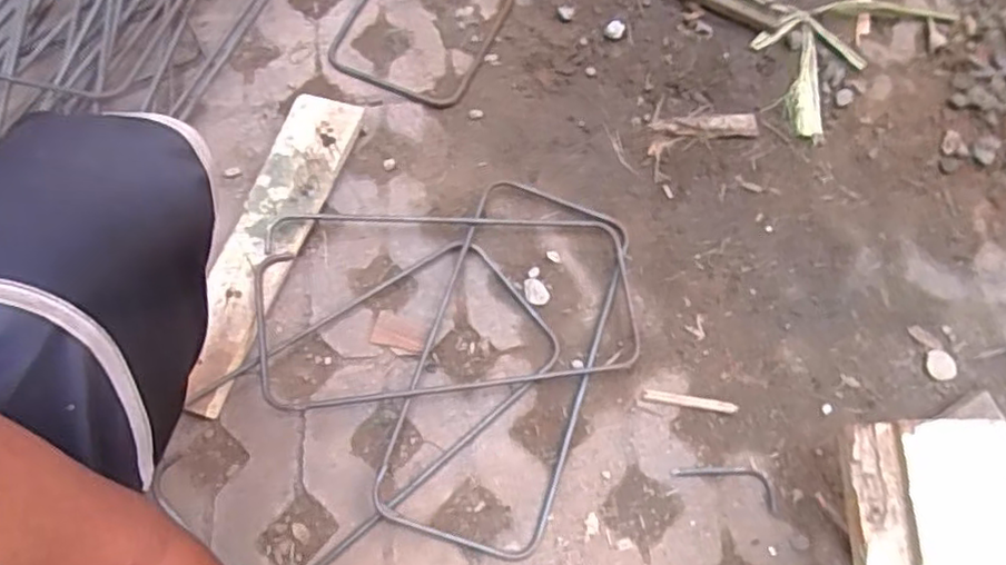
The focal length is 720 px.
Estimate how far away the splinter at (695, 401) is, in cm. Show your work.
Opposite edges: (641, 394), (738, 409)
Real size: about 9.4 cm
Size in pixels = sqrt((738 - 641)^2 + (409 - 394)^2) = 98 px
Distance = focal length * real size / size in pixels = 720 * 9.4 / 98 = 69.1 cm
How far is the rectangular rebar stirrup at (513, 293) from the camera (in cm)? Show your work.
Opposite edges: (255, 317), (628, 276)
Real size: about 36.3 cm
Size in pixels = sqrt((628 - 255)^2 + (317 - 276)^2) = 375 px
Distance = focal length * real size / size in pixels = 720 * 36.3 / 375 = 69.7 cm
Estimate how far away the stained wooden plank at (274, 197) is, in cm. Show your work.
Opposite edges: (339, 101), (185, 410)
Real size: about 34.6 cm
Size in pixels = sqrt((339 - 185)^2 + (410 - 101)^2) = 345 px
Distance = focal length * real size / size in pixels = 720 * 34.6 / 345 = 72.2 cm
